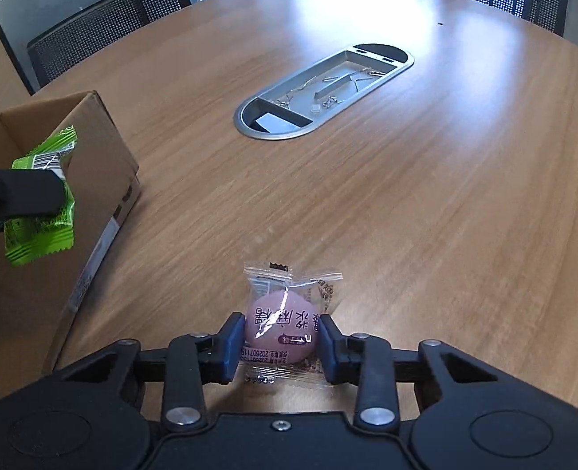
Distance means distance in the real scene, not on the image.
What distance is there between pixel x=459, y=102 and pixel x=512, y=372? Tell me briefly. Answer: About 263 mm, straight-line.
I want to know how far pixel x=226, y=17 is from the camera. Tell me briefly. Answer: About 532 mm.
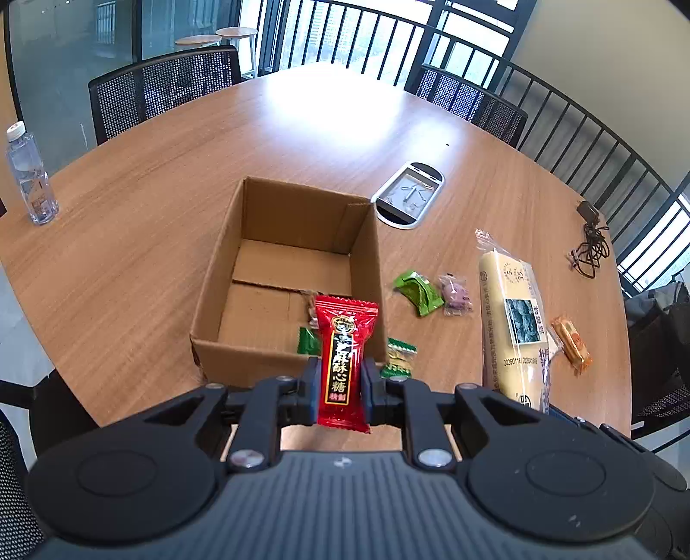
What distance is there between pixel x=189, y=257 and pixel x=484, y=259? Tell me briefly. Answer: About 348 mm, straight-line.
I want to know how far pixel x=484, y=259 is from the camera. Tell me briefly. Answer: About 192 mm.
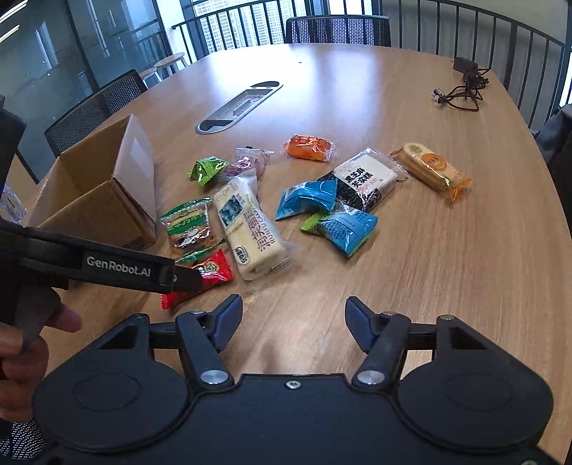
What distance is there between pixel x=276, y=33 and pixel x=367, y=156? Tell me briefly. Answer: About 1917 mm, straight-line.
I want to know how far pixel x=514, y=167 is from the camera. Tell me briefly. Answer: About 287 mm.
